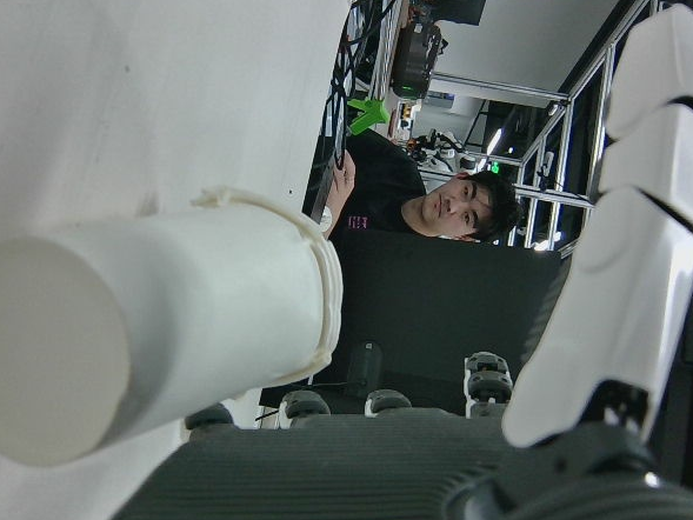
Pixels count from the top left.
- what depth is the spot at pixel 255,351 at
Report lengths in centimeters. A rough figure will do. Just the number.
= 19
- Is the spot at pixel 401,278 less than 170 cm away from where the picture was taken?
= Yep.
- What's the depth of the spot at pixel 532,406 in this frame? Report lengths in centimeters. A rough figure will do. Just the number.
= 8
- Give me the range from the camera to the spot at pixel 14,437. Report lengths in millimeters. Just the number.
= 143
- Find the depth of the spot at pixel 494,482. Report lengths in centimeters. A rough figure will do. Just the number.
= 8
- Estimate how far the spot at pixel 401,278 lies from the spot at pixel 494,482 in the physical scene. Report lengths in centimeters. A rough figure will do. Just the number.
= 71
